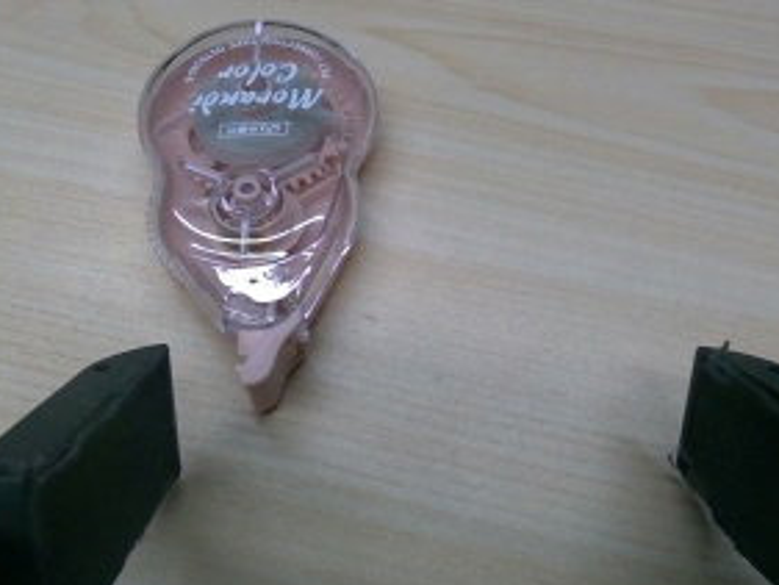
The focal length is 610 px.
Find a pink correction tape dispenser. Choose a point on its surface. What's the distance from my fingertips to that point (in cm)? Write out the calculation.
Where the fingertips would meet: at (423, 367), depth ≈ 11.2 cm
Pink correction tape dispenser: at (256, 103), depth ≈ 12.4 cm
Ahead = object depth - fingertip depth = 12.4 - 11.2 = 1.2 cm
Right of the fingertips ≈ -3.3 cm
Down from the fingertips ≈ -5.4 cm
Distance = √(ahead² + right² + down²) = √(1.2² + (-3.3)² + (-5.4)²) = 6.4 cm
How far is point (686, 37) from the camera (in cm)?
16.1
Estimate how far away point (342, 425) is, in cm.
10.8
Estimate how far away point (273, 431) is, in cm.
10.7
